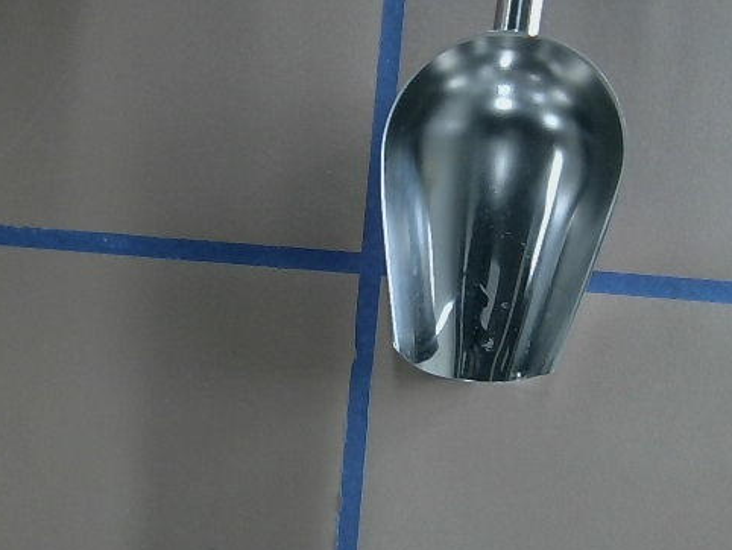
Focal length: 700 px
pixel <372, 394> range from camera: 32.5 centimetres.
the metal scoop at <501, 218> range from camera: 29.0 centimetres.
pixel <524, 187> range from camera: 28.7 centimetres.
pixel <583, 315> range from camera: 31.9 centimetres.
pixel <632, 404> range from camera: 31.7 centimetres.
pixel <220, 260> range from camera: 33.2 centimetres.
